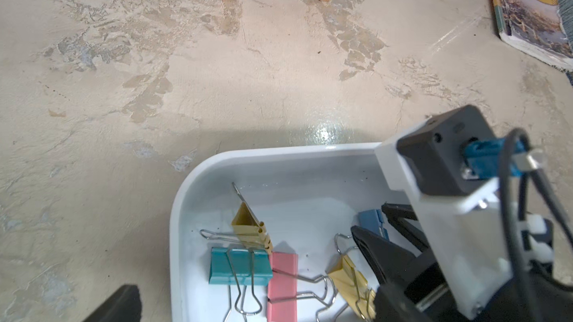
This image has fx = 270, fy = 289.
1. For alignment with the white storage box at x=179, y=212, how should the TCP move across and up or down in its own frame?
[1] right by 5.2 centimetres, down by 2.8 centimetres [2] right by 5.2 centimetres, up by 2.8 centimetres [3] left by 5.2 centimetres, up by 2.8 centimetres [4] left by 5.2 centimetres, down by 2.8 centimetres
[4]
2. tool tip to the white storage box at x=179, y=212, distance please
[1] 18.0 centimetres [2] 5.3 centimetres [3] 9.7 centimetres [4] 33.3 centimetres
[3]
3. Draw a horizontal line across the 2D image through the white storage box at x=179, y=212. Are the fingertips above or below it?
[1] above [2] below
[2]
